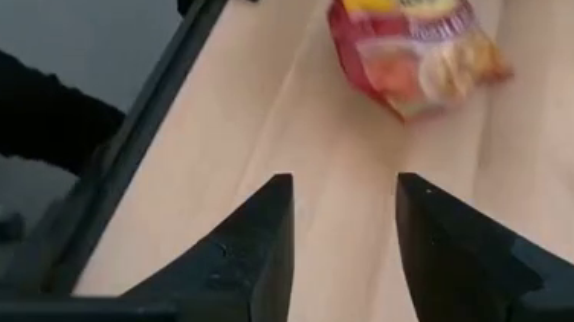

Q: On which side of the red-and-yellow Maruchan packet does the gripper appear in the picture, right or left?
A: left
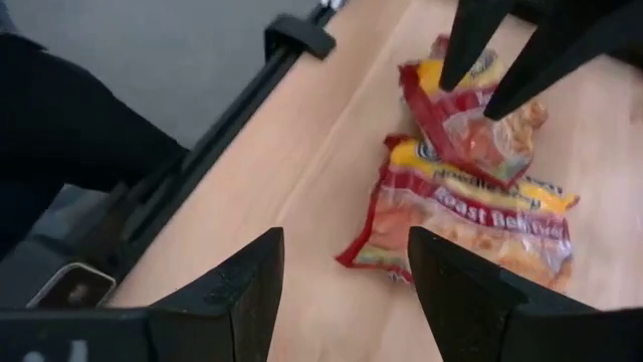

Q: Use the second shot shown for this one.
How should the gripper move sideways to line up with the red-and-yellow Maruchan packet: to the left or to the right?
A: right
